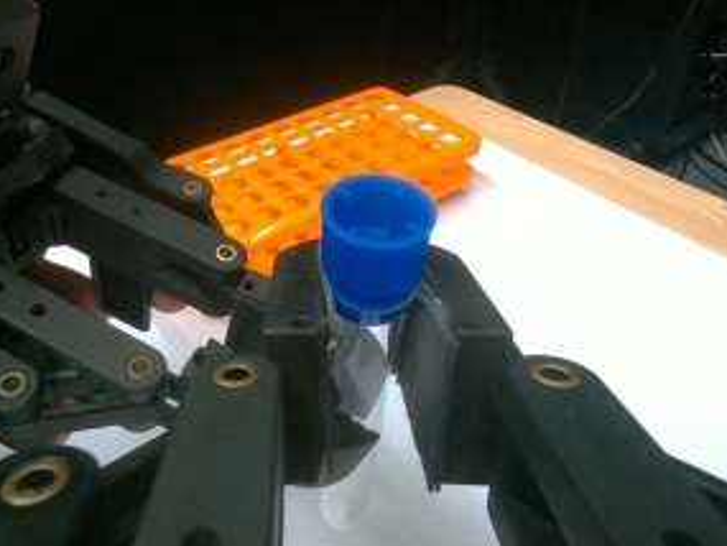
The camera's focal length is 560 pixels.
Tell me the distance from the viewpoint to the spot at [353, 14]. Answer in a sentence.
In camera coordinates, the spot at [353, 14] has a depth of 1.33 meters.
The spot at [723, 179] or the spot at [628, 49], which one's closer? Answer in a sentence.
Between the spot at [628, 49] and the spot at [723, 179], the one more in the foreground is the spot at [628, 49].
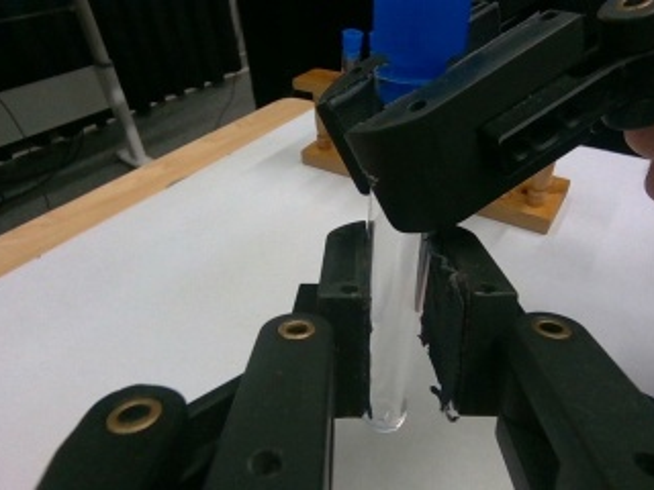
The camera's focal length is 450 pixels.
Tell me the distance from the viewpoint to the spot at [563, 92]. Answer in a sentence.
In camera coordinates, the spot at [563, 92] has a depth of 0.07 meters.
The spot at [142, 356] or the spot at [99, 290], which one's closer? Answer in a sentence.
Between the spot at [99, 290] and the spot at [142, 356], the one more in the foreground is the spot at [142, 356].
